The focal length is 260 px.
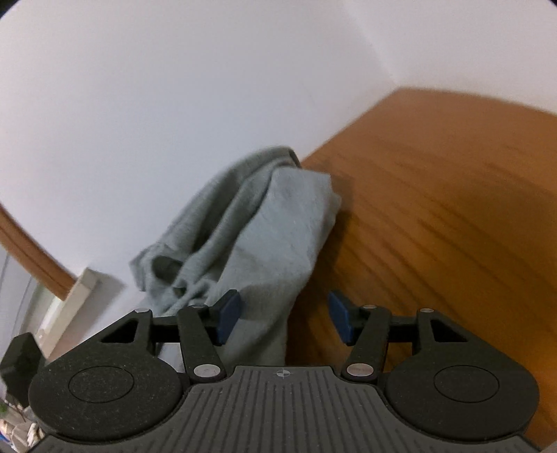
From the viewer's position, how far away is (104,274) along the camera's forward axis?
35.0 centimetres

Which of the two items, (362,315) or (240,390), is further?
(362,315)

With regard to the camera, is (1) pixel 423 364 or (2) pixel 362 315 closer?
(1) pixel 423 364

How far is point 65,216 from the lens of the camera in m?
0.286

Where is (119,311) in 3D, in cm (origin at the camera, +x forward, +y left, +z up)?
(38.9, 29.6, -14.2)

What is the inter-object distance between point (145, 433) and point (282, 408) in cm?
2.9

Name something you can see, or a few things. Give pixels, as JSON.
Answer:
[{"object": "wooden table", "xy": [435, 209]}]

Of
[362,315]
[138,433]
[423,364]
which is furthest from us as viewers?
[362,315]

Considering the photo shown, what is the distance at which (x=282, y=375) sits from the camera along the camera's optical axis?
56 millimetres

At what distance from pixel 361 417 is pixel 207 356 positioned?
4.2 centimetres

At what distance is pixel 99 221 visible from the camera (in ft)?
1.032

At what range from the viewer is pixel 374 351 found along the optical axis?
0.212 ft

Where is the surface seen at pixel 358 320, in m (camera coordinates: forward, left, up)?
(0.094, -0.029, -0.034)

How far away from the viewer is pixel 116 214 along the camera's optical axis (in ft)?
1.060

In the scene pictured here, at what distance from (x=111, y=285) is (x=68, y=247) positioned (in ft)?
0.324

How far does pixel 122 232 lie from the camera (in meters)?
0.338

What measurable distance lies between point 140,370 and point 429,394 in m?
0.069

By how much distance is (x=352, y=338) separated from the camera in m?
0.091
